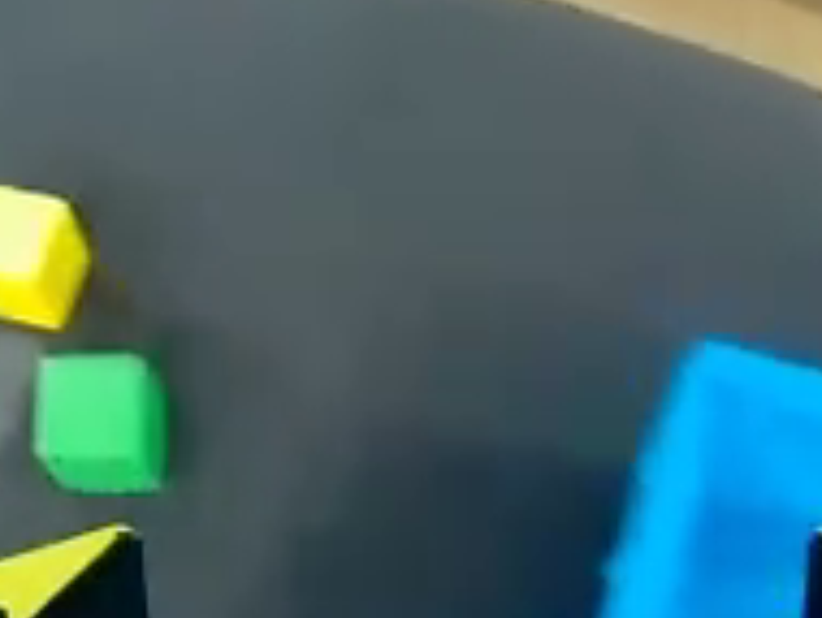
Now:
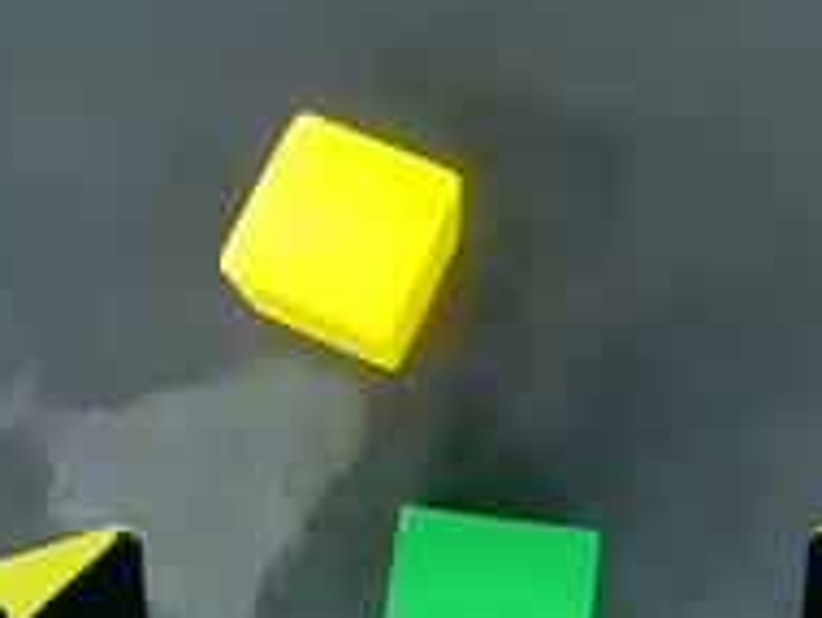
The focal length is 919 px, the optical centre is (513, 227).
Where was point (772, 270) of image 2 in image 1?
[264, 245]
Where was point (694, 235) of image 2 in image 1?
[217, 235]
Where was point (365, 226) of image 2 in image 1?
[24, 236]
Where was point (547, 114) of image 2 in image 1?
[134, 188]
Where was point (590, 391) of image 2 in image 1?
[164, 323]
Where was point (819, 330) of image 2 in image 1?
[296, 271]
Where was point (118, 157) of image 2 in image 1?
out of view
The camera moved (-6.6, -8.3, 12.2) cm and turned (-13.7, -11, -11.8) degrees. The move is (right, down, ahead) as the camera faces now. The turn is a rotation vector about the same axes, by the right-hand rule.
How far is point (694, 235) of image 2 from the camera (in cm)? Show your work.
Match in image 1: (217, 235)
Lens distortion: too large to triangulate
Depth by eye ≈ 17.0 cm
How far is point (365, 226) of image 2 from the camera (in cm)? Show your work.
Match in image 1: (24, 236)
Lens distortion: too large to triangulate
Depth by eye ≈ 13.7 cm
